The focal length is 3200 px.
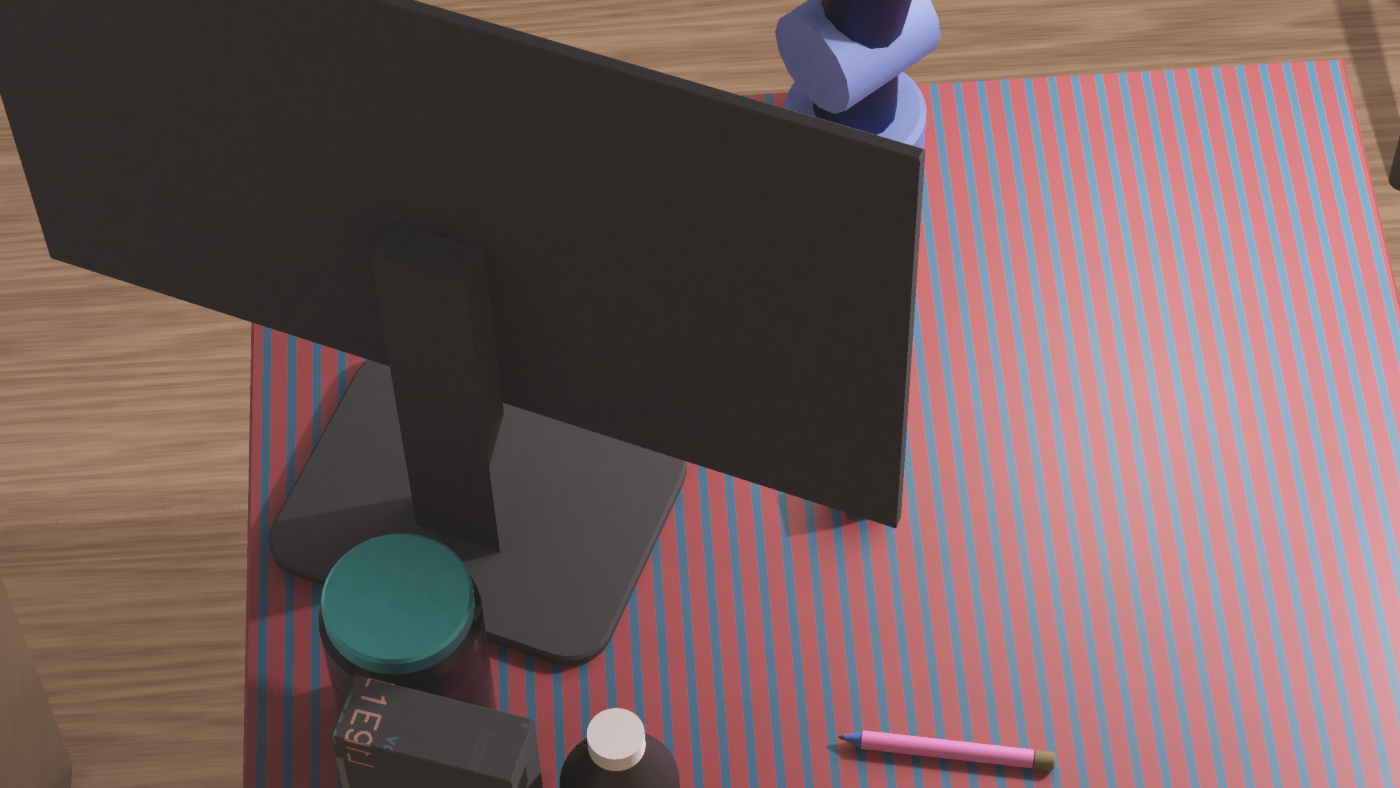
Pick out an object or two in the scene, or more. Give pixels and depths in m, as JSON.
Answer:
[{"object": "monitor", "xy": [491, 272], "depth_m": 1.722}]

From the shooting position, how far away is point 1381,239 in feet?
6.718

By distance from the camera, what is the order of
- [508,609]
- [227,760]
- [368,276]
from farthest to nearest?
[227,760]
[508,609]
[368,276]

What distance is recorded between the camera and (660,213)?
1618 millimetres

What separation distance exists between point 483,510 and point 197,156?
283mm

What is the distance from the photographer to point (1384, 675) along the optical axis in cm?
186.8

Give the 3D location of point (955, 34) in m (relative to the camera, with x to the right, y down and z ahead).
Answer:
(0.264, -0.372, 3.311)

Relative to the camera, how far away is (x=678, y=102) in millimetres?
1539

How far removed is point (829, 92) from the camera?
200.0cm

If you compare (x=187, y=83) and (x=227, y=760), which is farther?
(x=227, y=760)

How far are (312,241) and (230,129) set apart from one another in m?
0.090

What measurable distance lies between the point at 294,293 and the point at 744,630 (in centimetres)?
33.2

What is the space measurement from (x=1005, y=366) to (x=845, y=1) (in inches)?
9.84

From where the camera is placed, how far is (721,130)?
1.544 metres

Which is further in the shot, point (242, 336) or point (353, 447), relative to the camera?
point (242, 336)

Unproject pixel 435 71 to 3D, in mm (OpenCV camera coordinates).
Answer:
(-132, -161, 1594)

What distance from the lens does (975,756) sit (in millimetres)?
1833

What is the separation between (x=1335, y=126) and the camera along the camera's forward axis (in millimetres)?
2101
